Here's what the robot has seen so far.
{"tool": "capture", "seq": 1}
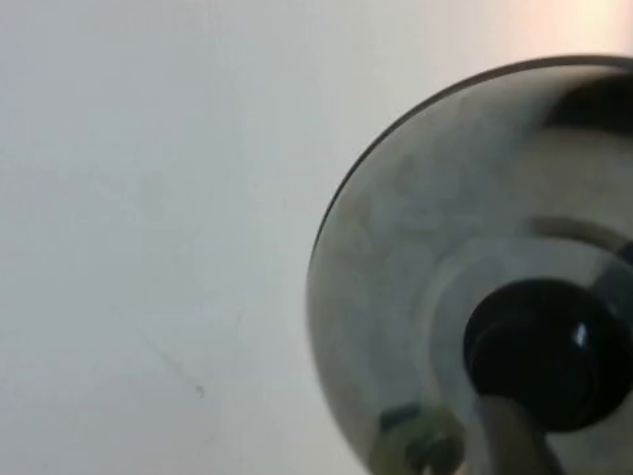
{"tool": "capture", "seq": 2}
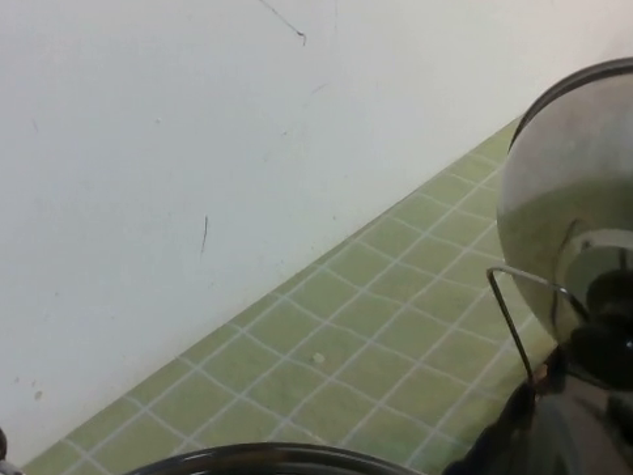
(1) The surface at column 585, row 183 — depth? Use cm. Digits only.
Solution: 40.8
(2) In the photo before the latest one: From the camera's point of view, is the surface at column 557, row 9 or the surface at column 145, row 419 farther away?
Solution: surface at column 557, row 9
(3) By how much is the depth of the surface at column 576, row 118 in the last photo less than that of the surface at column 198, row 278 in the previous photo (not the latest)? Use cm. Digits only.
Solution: 10.4
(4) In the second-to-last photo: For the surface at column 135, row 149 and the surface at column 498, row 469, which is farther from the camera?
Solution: surface at column 135, row 149
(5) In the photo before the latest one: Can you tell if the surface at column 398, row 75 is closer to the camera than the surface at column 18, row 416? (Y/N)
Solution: N
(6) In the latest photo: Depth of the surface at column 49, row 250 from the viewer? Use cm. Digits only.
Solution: 45.2
